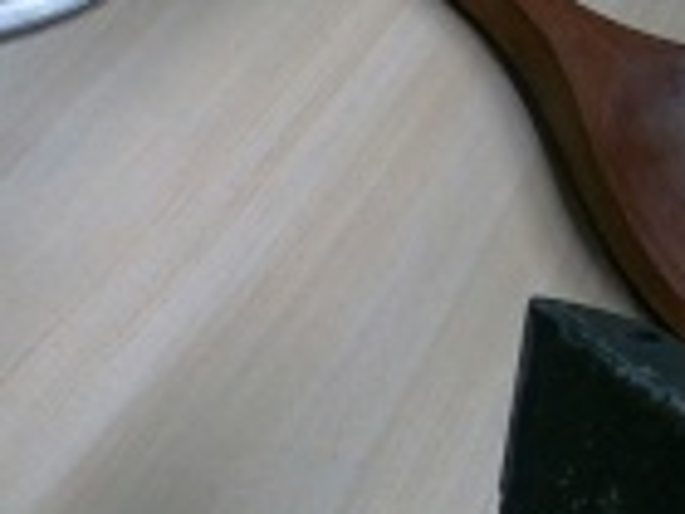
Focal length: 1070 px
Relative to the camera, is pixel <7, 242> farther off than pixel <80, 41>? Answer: no
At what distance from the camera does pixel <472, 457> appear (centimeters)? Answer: 19.5
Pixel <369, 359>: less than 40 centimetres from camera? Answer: yes
